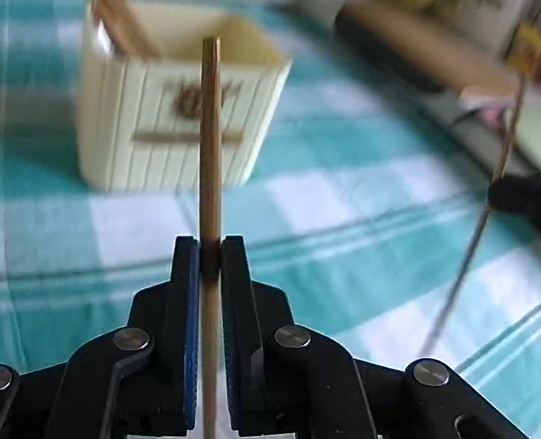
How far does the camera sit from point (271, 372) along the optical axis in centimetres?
8.3

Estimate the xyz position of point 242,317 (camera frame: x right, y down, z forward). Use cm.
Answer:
(-0.5, 2.1, 9.3)

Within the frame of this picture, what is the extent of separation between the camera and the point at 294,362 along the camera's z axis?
0.081 metres

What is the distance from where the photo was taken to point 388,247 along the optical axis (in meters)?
0.425

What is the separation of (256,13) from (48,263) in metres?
0.648

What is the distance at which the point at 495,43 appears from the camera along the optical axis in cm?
91.6

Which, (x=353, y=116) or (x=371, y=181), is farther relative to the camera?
(x=353, y=116)

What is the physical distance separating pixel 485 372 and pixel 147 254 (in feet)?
1.001

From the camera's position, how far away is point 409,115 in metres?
0.651

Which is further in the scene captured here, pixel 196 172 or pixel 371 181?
pixel 371 181

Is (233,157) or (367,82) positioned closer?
(233,157)

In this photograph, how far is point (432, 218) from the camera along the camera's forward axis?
480mm

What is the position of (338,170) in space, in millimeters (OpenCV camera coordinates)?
(75, -53, 489)

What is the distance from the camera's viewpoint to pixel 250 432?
0.250 ft

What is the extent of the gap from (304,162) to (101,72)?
0.826 ft

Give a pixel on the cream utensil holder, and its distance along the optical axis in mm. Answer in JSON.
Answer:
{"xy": [179, 120], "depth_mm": 329}

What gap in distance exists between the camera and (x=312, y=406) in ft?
0.227
